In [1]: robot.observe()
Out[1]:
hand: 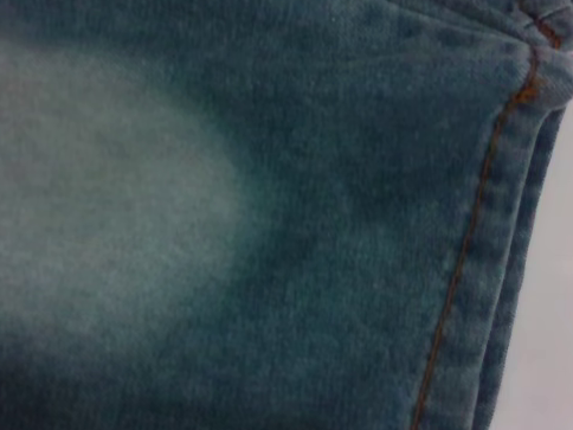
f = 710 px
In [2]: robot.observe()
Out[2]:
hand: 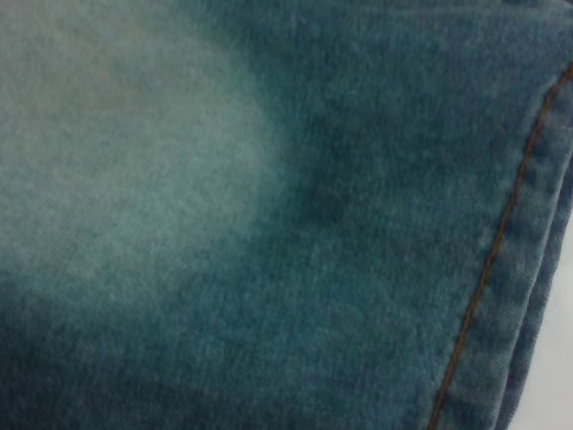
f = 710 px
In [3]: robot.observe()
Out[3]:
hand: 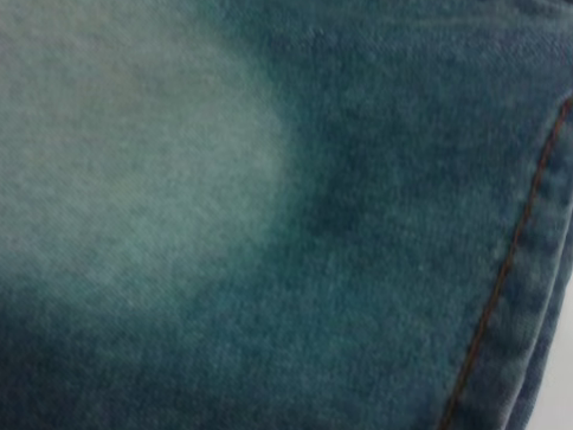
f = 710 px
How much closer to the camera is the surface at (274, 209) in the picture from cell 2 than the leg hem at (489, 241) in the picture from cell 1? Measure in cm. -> 2.9 centimeters.
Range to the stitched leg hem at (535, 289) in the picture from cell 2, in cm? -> 20.4 centimeters.
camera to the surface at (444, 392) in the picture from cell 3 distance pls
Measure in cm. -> 19.0 centimeters.
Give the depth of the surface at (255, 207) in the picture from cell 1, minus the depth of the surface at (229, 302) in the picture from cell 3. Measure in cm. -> 3.1 centimeters.
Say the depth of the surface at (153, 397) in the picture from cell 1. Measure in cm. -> 19.4 centimeters.
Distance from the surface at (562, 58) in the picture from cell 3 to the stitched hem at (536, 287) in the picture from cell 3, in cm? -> 6.3 centimeters.
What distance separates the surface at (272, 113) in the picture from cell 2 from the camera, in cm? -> 19.5 centimeters.
